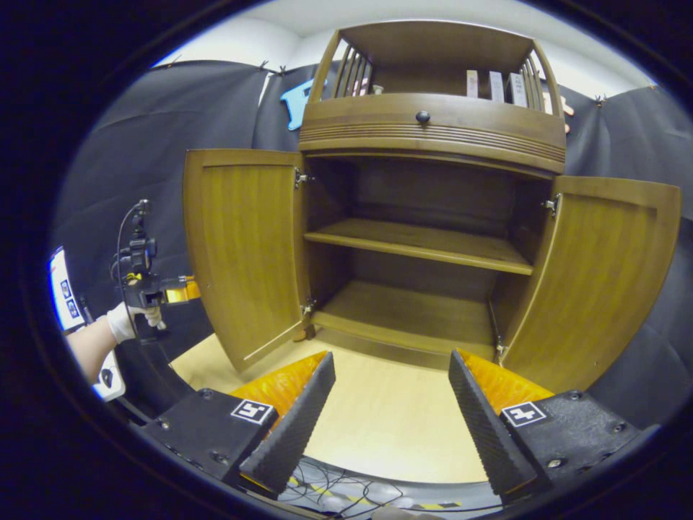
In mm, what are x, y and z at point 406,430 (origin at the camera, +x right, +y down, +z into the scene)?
(106, 429, 364)

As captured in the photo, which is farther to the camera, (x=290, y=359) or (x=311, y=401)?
(x=290, y=359)

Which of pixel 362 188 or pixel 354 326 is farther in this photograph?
pixel 362 188

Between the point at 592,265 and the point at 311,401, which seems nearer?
the point at 311,401

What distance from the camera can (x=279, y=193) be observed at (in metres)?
0.478

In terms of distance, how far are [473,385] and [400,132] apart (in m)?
0.459

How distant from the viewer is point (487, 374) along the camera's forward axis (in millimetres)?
93

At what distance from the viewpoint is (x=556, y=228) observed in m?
0.278

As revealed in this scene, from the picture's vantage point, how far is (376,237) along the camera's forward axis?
22.04 inches

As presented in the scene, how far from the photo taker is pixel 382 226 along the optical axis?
0.690 m

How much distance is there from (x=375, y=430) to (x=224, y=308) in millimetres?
435

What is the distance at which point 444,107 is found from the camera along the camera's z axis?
321 mm

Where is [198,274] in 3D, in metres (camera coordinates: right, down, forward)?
(-0.275, 0.026, 0.358)

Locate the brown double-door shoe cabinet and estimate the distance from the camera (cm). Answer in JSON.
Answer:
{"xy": [429, 137], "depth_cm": 35.5}

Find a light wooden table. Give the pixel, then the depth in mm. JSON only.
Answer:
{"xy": [393, 427], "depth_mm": 377}

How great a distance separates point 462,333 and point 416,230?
37.7 centimetres

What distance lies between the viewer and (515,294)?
0.453 metres

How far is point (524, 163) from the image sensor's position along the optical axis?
28.7cm

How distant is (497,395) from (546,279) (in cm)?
38.1
